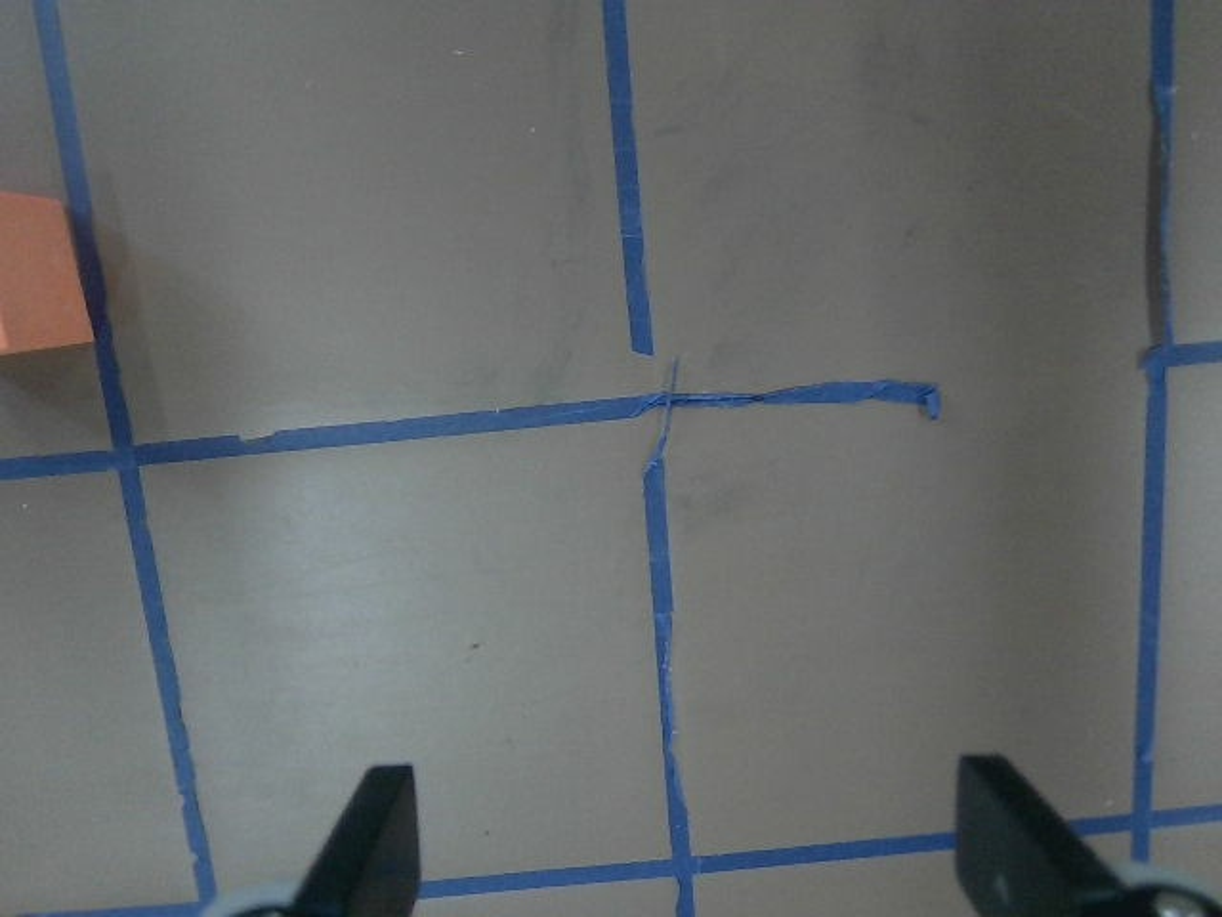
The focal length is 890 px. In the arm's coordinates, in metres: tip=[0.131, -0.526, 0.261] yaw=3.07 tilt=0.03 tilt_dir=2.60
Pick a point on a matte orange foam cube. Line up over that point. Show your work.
Matte orange foam cube: pixel (44, 316)
Spot straight below the gripper: (631, 519)
Error right in the image ≈ -0.243 m
Error up in the image ≈ 0.099 m
Image right, in the arm's axes = (cos(yaw), sin(yaw)) = (cos(3.07), sin(3.07)) = (-0.997, 0.072)
Image up, in the arm's axes = (-sin(yaw), cos(yaw)) = (-0.072, -0.997)
Move = error right × image right + error up × image up = -0.243 × (-0.997, 0.072) + 0.099 × (-0.072, -0.997) = (0.235, -0.116) m
Target = tip + move = (0.131, -0.526) + (0.235, -0.116) = (0.366, -0.642) m
Length of the move = √(0.235² + (-0.116)²) = 0.262 m
Lined up already (within 0.02 m)? 0.262 ≥ 0.02, so no
